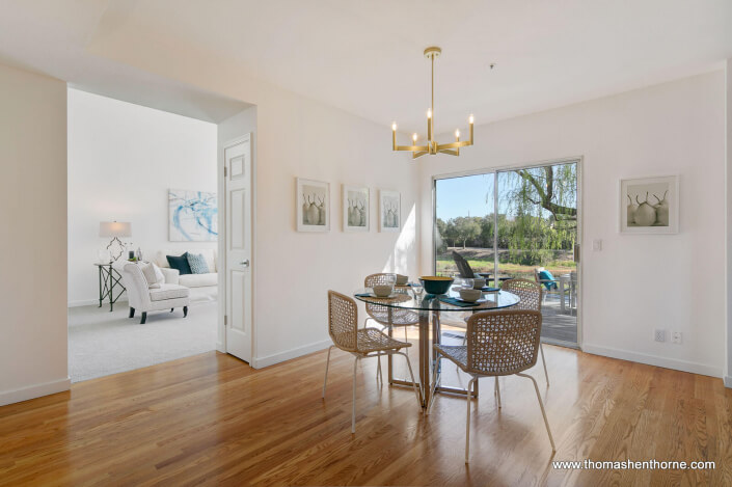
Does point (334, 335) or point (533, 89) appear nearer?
point (334, 335)

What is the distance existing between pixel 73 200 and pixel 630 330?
27.0 ft

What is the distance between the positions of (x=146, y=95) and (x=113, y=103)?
4.54m

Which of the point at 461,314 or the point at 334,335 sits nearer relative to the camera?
the point at 334,335

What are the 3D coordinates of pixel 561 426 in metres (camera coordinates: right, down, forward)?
(1.26, 1.18, 2.29)

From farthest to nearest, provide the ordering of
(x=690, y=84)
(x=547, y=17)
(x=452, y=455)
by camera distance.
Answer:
(x=690, y=84) → (x=547, y=17) → (x=452, y=455)

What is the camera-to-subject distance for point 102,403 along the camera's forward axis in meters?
2.60

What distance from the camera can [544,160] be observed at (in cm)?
412

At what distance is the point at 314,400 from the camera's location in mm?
2680

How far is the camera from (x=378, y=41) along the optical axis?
2678mm

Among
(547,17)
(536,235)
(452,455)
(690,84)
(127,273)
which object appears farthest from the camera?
(127,273)

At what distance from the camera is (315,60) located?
2.98m

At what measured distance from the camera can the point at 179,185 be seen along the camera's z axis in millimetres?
7363

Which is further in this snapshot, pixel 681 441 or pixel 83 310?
pixel 83 310

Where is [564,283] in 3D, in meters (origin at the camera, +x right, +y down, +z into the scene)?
(2.26, 0.46, 4.03)

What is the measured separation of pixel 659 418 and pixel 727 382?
1113 millimetres

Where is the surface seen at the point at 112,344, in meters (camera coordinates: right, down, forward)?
(-2.87, 1.14, 4.02)

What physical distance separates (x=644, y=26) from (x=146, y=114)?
766 centimetres

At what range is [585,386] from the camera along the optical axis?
2902 mm

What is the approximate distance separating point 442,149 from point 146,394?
9.99ft

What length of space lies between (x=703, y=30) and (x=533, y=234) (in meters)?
2.25

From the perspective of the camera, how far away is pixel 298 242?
370cm

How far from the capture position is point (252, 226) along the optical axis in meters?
3.35
